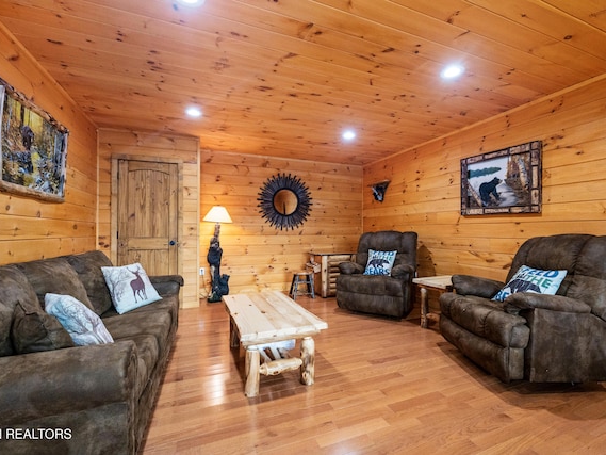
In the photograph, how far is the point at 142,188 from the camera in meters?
3.93

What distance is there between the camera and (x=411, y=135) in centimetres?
387

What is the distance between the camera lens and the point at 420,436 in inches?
61.0

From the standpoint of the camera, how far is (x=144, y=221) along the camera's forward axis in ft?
12.9

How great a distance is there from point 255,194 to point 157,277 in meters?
2.26

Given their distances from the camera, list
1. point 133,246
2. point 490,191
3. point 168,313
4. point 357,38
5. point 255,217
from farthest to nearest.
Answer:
point 255,217 → point 133,246 → point 490,191 → point 168,313 → point 357,38

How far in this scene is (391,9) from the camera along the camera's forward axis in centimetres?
167

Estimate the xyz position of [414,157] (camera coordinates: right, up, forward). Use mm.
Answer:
(1640, 1027, 4315)

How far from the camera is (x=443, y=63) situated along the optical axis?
2182 mm

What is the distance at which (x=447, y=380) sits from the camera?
2.10m

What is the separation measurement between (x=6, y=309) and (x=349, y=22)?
2.25 meters

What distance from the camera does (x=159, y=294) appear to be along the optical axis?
2.90 m

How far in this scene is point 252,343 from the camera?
1.91 meters

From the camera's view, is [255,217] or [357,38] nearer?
[357,38]

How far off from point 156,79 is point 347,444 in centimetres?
291

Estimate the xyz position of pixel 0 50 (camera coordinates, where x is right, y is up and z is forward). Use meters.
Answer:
(-1.83, 1.07, 1.91)

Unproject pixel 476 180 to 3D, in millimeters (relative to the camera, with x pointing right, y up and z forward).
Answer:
(1975, 532, 3321)

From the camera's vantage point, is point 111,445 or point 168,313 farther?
point 168,313

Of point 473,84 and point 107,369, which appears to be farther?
point 473,84

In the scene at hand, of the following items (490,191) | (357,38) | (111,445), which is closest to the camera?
(111,445)

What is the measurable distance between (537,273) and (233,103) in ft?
10.1

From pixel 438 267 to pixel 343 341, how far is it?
1798 millimetres

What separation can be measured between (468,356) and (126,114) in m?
4.04
